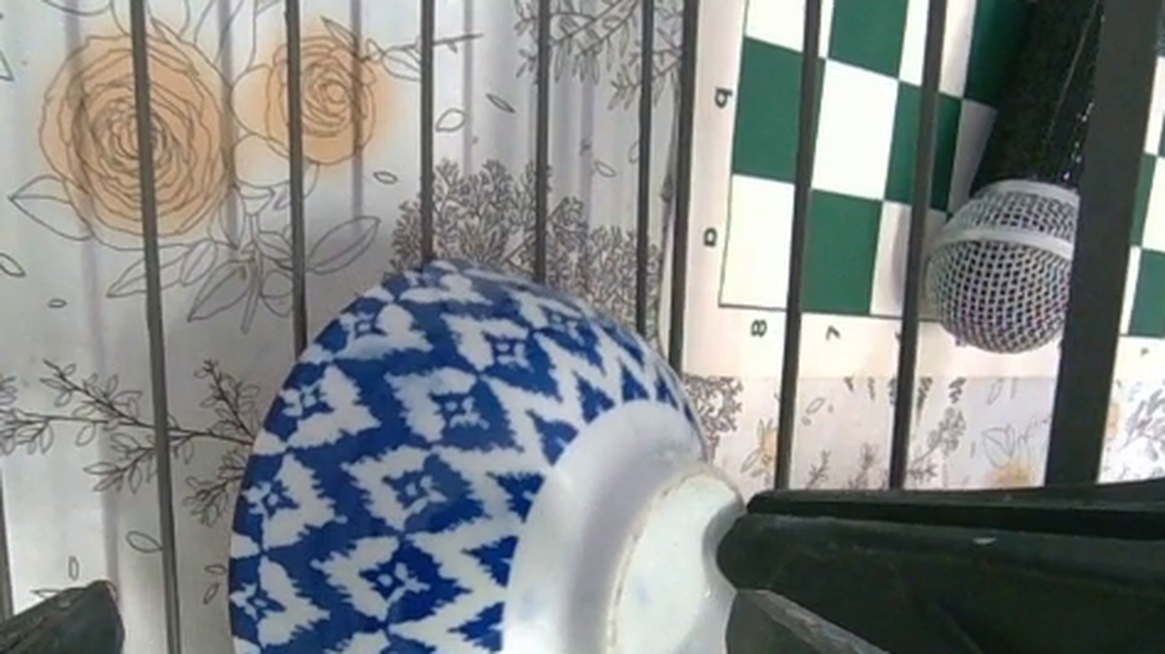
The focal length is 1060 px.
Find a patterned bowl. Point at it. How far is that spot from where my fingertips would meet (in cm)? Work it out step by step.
Where the fingertips would meet: pixel (412, 611), depth ≈ 14.9 cm
Patterned bowl: pixel (478, 588), depth ≈ 17.2 cm
Ahead = object depth − fingertip depth = 17.2 − 14.9 = 2.3 cm
Right of the fingertips ≈ 1.0 cm
Down from the fingertips ≈ -0.1 cm
Distance = √(ahead² + right² + down²) = √(2.3² + 1.0² + (-0.1)²) = 2.5 cm
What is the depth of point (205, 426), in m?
0.225
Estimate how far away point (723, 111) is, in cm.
29.1
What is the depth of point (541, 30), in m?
0.254
